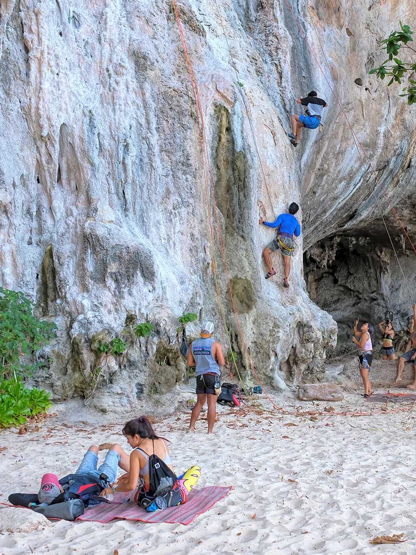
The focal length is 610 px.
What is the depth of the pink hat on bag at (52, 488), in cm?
444.5
